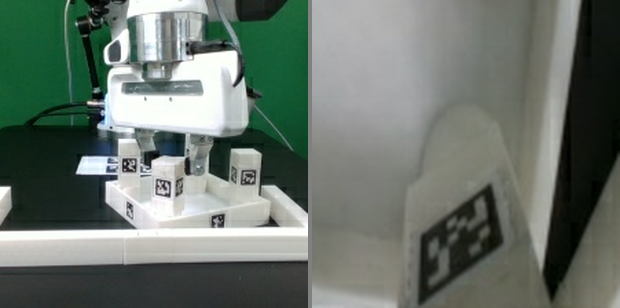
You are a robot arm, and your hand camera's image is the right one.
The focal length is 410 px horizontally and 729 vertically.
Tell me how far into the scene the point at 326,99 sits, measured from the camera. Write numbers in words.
Fifteen centimetres.

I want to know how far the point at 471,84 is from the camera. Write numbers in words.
Fifteen centimetres.

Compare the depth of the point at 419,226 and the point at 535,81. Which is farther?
The point at 535,81.

